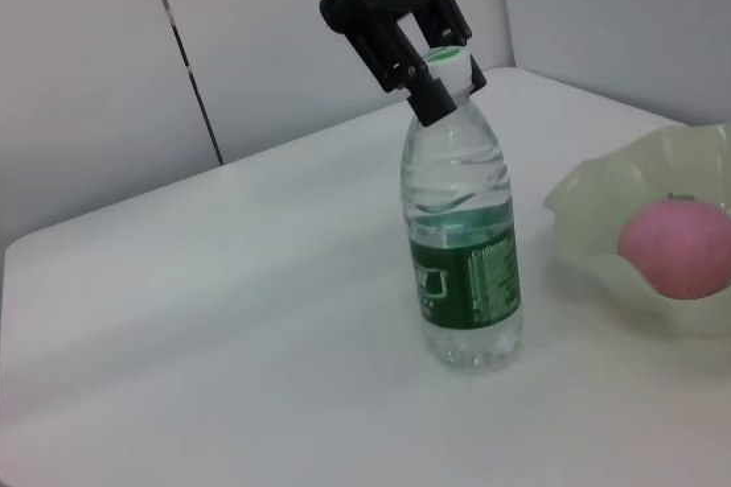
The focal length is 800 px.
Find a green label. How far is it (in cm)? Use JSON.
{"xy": [468, 285], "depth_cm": 43.9}
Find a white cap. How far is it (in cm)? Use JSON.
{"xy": [450, 67], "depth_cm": 39.8}
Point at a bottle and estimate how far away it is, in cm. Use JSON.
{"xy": [456, 181], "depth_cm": 41.8}
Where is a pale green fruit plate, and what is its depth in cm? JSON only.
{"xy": [706, 164], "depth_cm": 54.7}
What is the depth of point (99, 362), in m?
0.58
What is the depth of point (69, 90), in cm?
80.9
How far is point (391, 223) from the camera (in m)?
0.67
